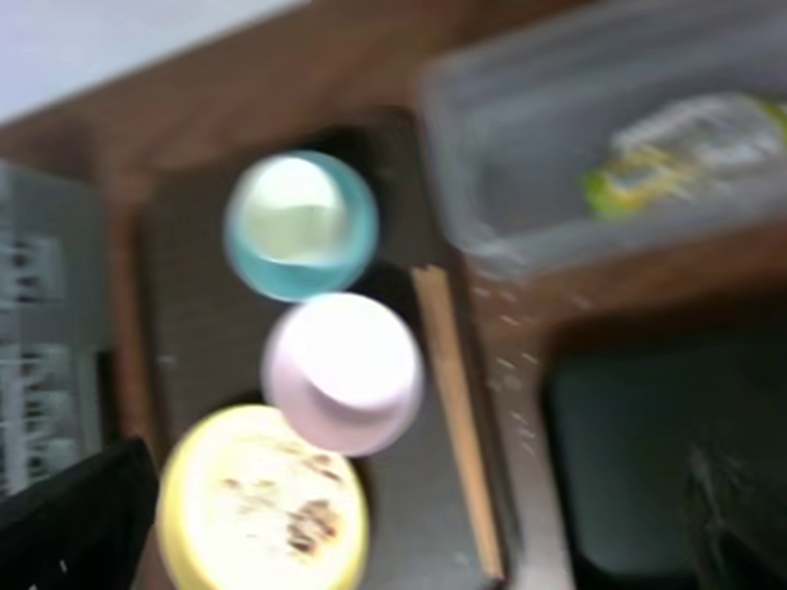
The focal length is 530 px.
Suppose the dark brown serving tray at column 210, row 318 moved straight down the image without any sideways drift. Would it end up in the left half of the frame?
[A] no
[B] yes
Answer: [B] yes
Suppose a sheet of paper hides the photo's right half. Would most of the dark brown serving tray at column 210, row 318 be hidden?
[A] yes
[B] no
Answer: [B] no
